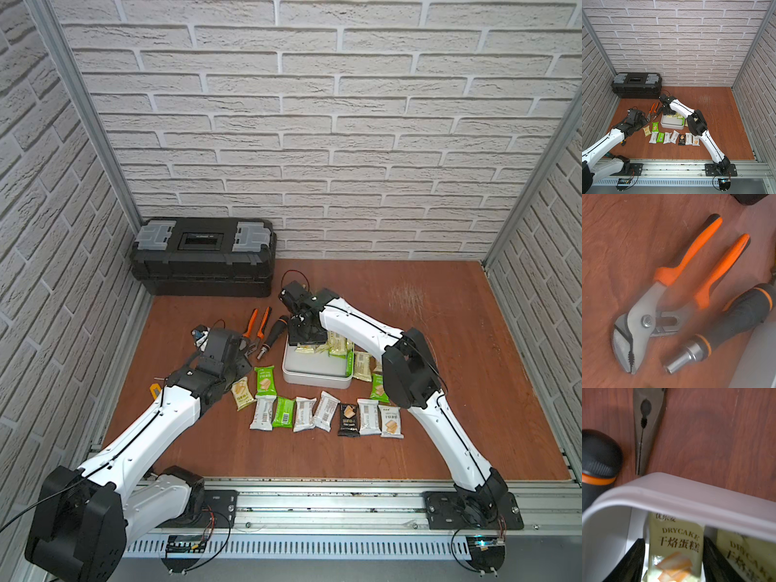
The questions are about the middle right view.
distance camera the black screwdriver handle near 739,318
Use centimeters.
23.7 cm.
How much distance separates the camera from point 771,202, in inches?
14.2 in.
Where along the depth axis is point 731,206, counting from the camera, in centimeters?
31.3 cm.
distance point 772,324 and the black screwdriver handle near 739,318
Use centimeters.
5.5 cm.
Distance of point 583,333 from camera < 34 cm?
Yes.
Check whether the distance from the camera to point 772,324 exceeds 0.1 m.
Yes.
